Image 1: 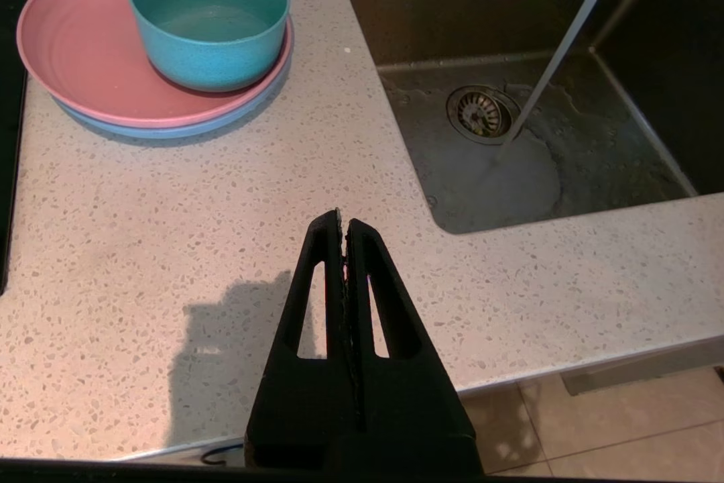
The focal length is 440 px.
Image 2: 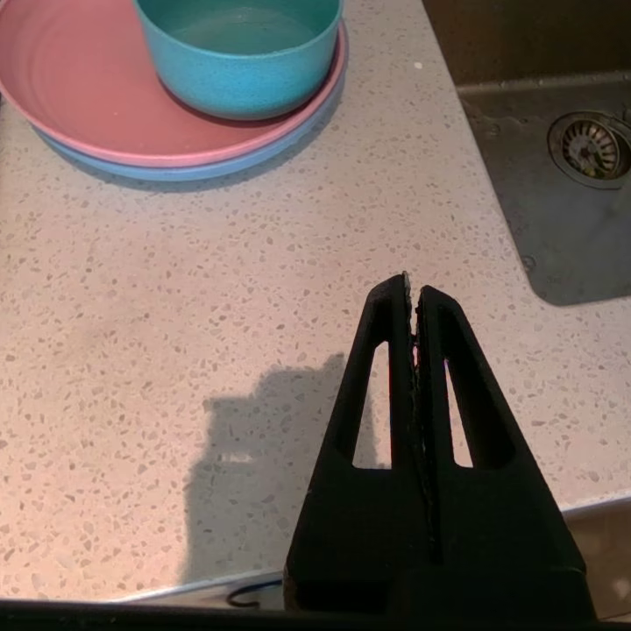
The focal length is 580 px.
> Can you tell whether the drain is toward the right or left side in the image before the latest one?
right
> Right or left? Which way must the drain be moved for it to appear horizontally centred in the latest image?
left
